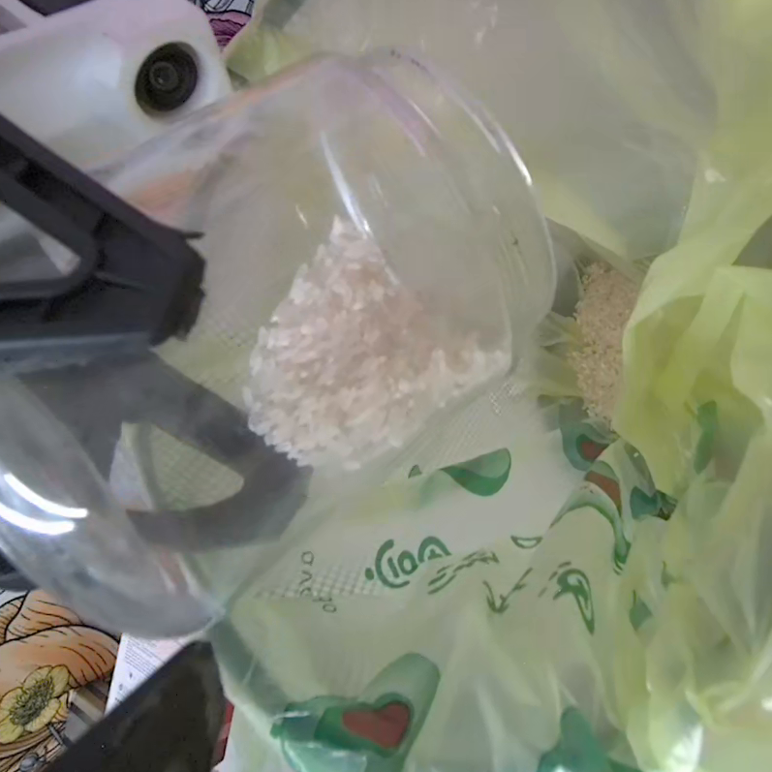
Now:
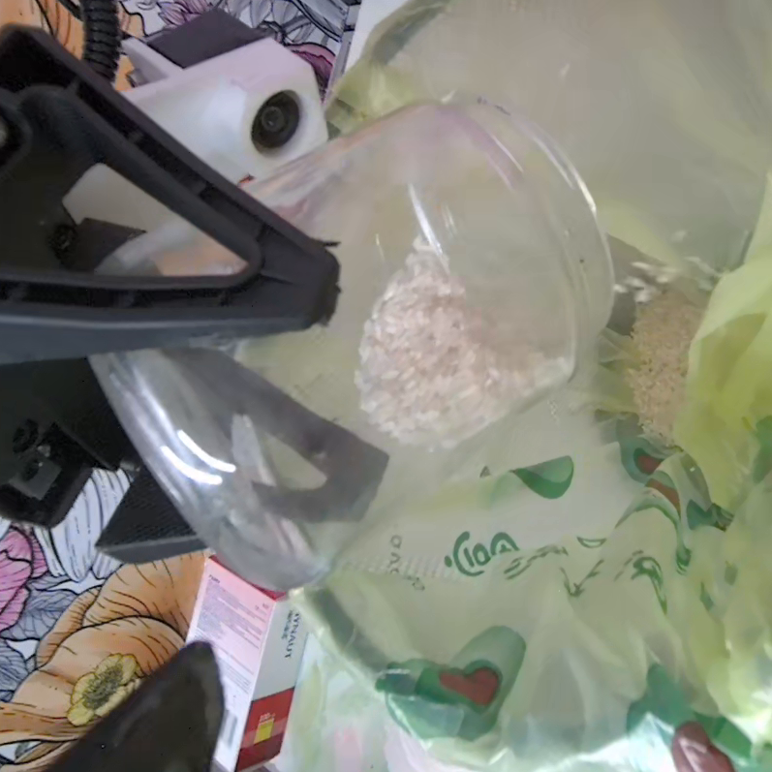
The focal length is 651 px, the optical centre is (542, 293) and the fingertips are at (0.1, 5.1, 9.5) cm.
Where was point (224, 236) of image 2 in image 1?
[54, 229]
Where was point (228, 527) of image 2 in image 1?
[83, 583]
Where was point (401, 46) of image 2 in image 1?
[296, 6]
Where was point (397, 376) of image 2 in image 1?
[291, 392]
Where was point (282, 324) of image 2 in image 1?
[125, 340]
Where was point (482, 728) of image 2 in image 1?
out of view
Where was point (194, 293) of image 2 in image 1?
[5, 305]
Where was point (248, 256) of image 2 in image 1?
[84, 253]
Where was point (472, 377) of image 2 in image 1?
[378, 391]
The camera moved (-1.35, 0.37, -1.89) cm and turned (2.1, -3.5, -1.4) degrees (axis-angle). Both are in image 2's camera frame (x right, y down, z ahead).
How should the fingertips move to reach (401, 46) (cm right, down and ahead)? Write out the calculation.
Same point in image 1: (296, 6)
Lens distortion: small
With the camera's turn undone = (296, 6) rotated by (-2.1, 3.5, 1.4) degrees = (350, 34)
Parallax in x = 350 - 401 = -51 px
Pixels from centre = 350 - 542 = -192 px
Depth = (focal length × move right - pixels from centre × move ahead) / parallax = (651 × (-1.35) - (-192) × (-1.89)) / (-51) = (-878.85 - 362.88) / (-51) = -1241.73 / (-51) = 24.3 cm
Right of the camera ≈ -5.3 cm
Down from the camera ≈ -8.6 cm
Offset = (right, down, depth) - fingertips = (-5.3, -8.6, 24.3) - (0.1, 5.1, 9.5) = (-5.4, -13.7, 14.8) cm
Would the fingertips close on that exact spot? no
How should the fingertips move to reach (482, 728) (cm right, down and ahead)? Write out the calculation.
Same point in image 1: out of view, so can't triangulate
Depth ≈ 16.0 cm
Right of the camera ≈ -1.5 cm
Down from the camera ≈ 10.0 cm
Offset = (right, down, depth) - fingertips = (-1.5, 10.0, 16.0) - (0.1, 5.1, 9.5) = (-1.6, 4.9, 6.5) cm
Would the fingertips close on that exact spot? no
